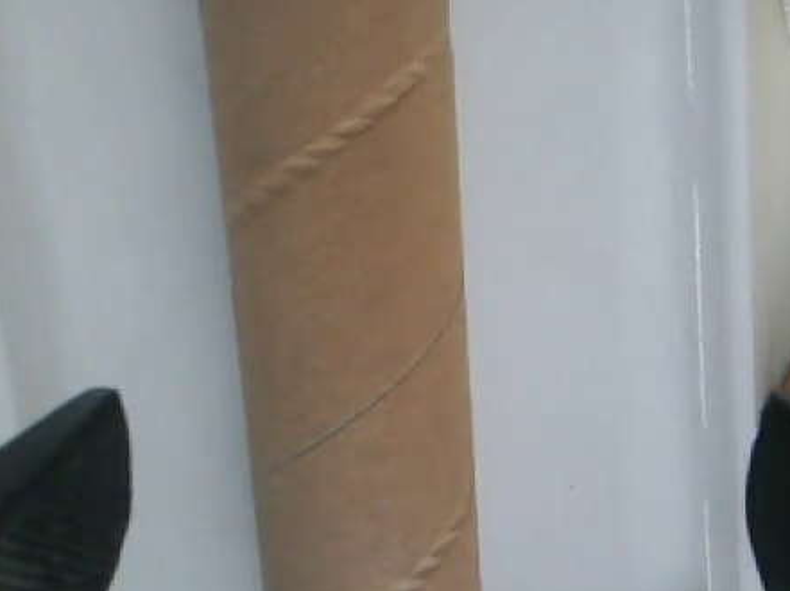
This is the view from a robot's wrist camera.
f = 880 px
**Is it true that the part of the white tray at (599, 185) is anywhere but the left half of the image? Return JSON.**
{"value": "yes"}

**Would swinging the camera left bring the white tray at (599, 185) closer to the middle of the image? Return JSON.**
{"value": "no"}

